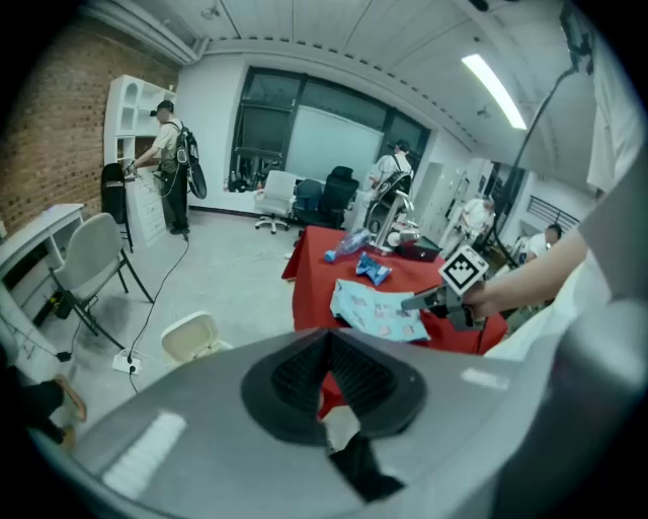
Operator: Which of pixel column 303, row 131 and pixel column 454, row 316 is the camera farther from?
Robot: Pixel column 303, row 131.
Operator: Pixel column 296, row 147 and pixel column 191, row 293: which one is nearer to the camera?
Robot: Pixel column 191, row 293.
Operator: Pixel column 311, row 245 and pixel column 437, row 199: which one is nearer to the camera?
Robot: Pixel column 311, row 245.
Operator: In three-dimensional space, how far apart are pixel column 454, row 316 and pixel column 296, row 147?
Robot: Around 290 cm.
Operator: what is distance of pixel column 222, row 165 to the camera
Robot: Around 193 cm.
